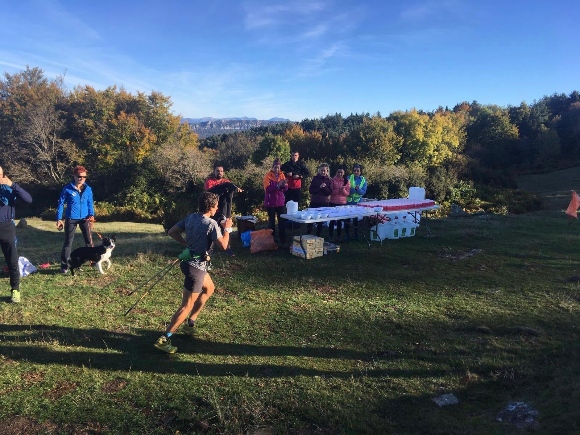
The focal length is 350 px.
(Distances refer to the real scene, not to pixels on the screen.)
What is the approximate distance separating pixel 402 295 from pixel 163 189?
2478cm

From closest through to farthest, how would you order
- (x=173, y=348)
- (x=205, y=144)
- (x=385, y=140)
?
1. (x=173, y=348)
2. (x=385, y=140)
3. (x=205, y=144)

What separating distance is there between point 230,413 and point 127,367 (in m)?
1.35

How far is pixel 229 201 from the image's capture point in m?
7.58

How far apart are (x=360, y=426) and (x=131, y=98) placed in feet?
138

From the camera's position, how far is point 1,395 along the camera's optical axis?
9.92ft

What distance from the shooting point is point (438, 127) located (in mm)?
41812

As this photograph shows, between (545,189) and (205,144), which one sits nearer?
(545,189)

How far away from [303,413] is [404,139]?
41423mm

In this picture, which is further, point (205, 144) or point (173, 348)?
point (205, 144)

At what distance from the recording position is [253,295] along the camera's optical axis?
215 inches

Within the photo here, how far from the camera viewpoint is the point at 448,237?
939 centimetres

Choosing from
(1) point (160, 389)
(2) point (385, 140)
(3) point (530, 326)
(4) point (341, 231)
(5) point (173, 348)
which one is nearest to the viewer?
(1) point (160, 389)

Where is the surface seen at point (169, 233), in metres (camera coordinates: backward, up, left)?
(-3.85, -0.18, 1.31)

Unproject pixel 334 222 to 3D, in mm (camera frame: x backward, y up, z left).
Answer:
(-8789, -131, -1095)

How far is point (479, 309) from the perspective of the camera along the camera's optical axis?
5023mm

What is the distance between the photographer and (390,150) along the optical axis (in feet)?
120

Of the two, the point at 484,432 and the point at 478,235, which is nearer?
the point at 484,432

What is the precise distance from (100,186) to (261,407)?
33.2 m

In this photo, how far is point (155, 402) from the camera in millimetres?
2975

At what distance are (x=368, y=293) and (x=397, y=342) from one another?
1.54 meters

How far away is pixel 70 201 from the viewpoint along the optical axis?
6.02 meters

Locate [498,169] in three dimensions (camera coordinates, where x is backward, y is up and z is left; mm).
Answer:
(-36719, 4949, -21622)
